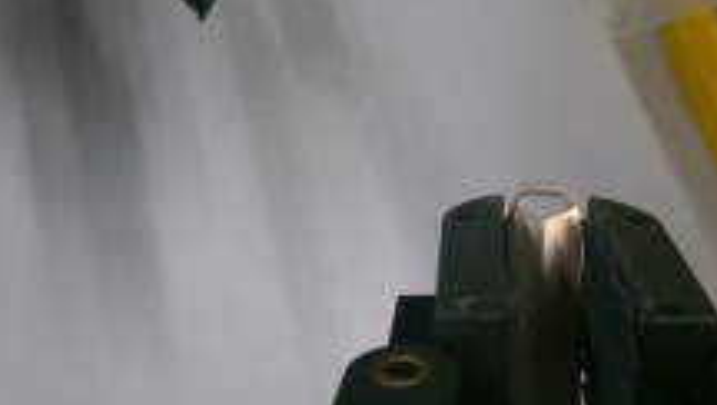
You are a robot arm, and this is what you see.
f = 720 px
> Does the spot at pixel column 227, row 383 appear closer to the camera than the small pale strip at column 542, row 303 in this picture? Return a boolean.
False
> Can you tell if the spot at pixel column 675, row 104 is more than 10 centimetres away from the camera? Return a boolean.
True
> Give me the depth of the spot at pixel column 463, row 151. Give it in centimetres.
Around 27.3 centimetres.
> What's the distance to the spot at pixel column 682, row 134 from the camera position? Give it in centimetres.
Around 26.3 centimetres.
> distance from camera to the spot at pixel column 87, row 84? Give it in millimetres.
Around 305 millimetres.
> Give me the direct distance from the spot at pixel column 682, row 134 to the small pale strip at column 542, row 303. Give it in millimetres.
Around 205 millimetres.
